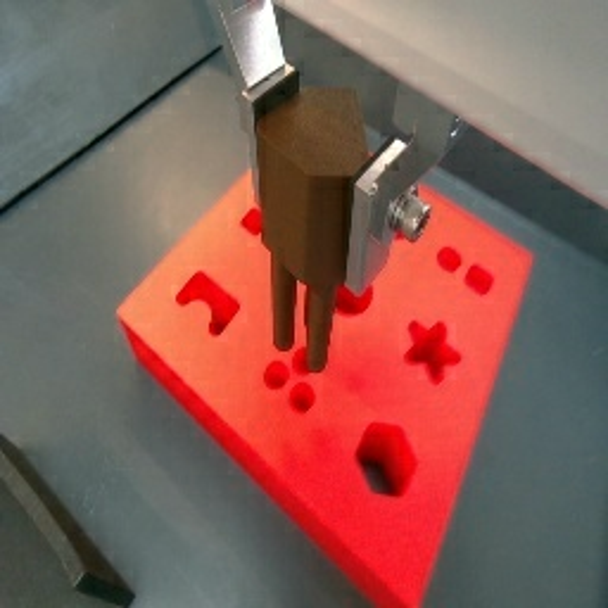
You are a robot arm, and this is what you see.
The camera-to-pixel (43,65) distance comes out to 37 cm.
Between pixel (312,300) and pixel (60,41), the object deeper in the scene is pixel (60,41).
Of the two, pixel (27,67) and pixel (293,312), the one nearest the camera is pixel (293,312).
